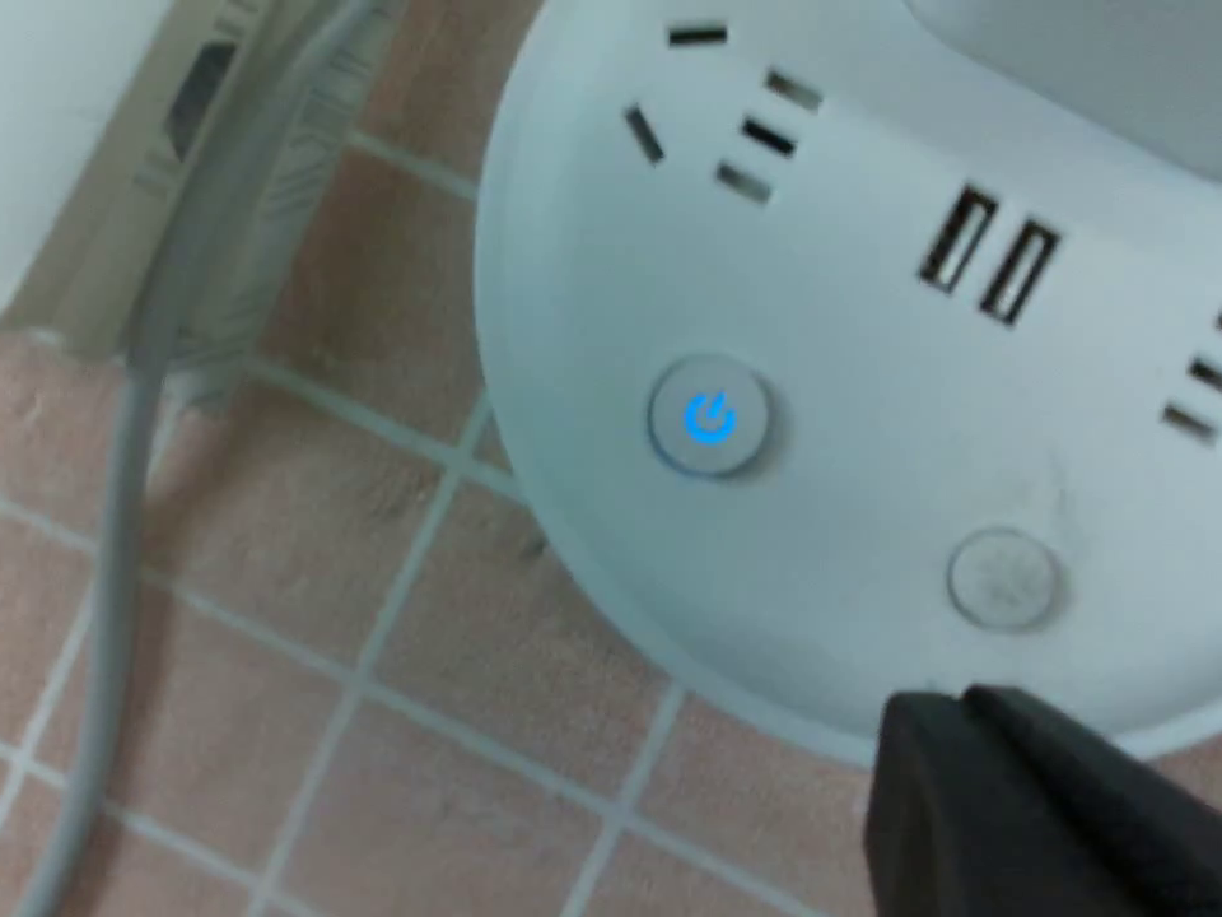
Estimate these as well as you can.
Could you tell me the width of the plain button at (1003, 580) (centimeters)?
roughly 1.6 cm
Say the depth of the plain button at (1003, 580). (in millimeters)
155 mm, roughly.
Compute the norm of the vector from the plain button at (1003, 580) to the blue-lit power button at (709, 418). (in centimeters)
Around 4.4 cm.
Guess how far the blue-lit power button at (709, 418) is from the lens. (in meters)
About 0.158 m.
